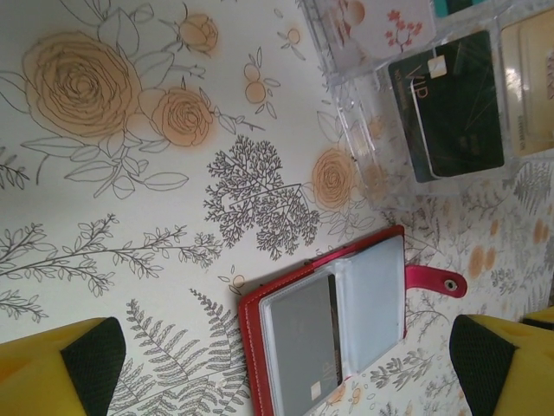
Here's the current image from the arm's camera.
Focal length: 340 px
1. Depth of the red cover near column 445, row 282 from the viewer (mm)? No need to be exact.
273 mm
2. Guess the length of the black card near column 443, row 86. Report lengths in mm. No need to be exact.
82 mm
